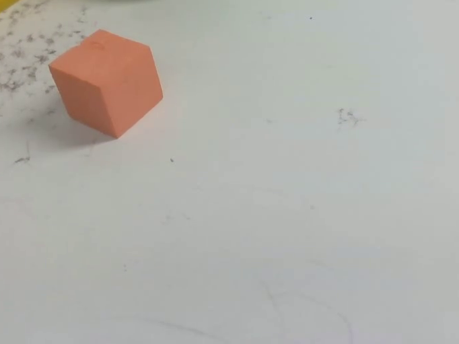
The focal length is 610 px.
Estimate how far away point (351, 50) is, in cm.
35.4
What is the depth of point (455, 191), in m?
0.276
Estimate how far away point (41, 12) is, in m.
0.401
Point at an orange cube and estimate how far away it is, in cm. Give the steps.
Location: (103, 72)
Endpoints: (67, 111), (152, 54)
Size in pixels = sqrt((152 - 67)^2 + (111 - 54)^2) = 102 px
Real size: about 5.4 cm
Distance from the camera = focal length * real size / size in pixels = 610 * 5.4 / 102 = 32.3 cm
